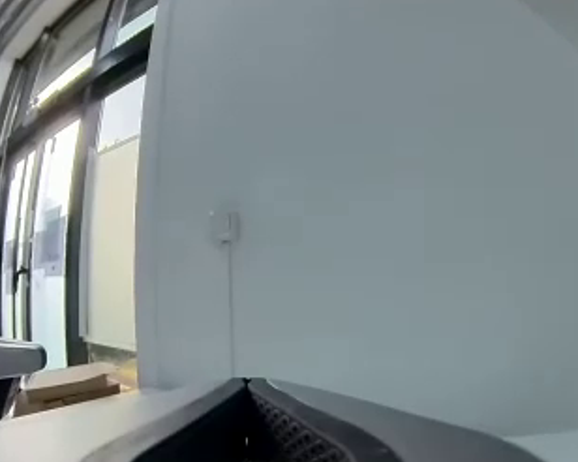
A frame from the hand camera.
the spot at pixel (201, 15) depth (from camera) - 107.3 cm
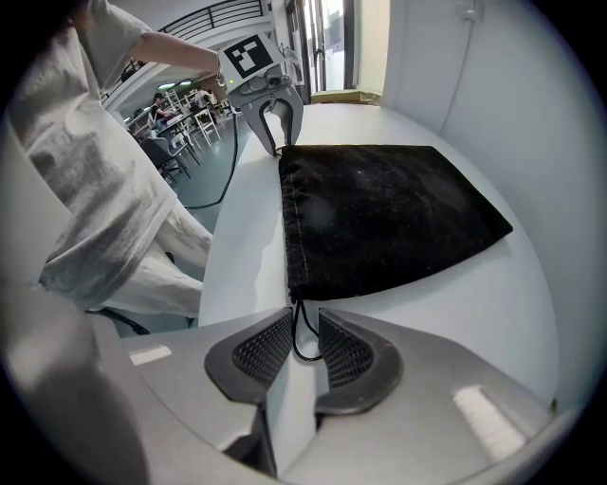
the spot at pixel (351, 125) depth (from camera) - 32.9 cm
